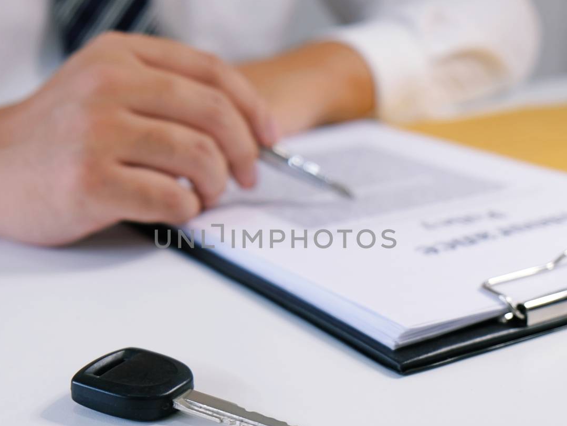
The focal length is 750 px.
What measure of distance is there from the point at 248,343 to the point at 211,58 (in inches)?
10.7

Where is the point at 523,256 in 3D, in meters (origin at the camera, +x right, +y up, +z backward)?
(0.14, -0.03, -0.44)

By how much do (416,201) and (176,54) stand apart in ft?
0.70

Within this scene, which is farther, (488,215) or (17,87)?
(17,87)

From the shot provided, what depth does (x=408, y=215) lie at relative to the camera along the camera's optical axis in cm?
52

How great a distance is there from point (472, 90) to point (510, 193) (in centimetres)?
47

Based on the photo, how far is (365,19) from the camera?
1193 millimetres

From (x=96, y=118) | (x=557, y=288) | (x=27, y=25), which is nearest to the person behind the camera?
(x=557, y=288)

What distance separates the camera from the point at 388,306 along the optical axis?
378 millimetres

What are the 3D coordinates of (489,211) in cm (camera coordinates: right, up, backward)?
(14, 0, -52)

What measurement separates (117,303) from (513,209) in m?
0.28

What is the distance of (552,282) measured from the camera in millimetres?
409

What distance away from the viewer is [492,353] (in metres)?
0.37

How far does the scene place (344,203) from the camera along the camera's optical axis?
562 millimetres

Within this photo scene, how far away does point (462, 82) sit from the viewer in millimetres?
983

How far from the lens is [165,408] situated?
12.6 inches

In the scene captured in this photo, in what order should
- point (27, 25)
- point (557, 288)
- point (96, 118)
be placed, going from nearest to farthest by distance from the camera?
1. point (557, 288)
2. point (96, 118)
3. point (27, 25)

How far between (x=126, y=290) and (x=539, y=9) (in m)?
1.92

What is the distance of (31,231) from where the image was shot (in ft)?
1.74

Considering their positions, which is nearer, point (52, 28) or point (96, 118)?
point (96, 118)

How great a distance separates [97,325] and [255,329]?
0.29ft

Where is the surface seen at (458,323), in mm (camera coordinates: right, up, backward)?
(87, -55, -374)
